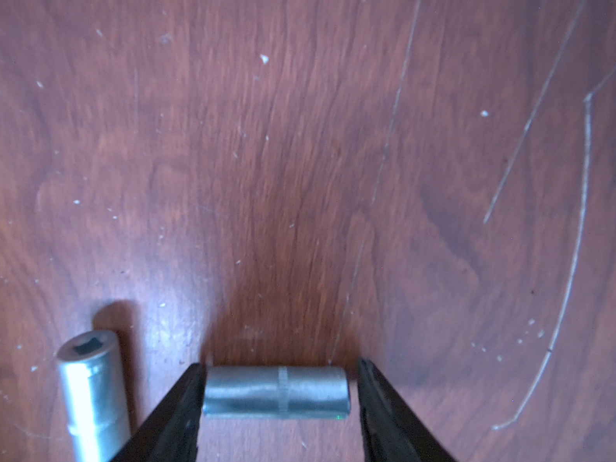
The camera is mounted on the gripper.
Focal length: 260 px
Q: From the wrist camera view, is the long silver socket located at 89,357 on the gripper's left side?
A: Yes.
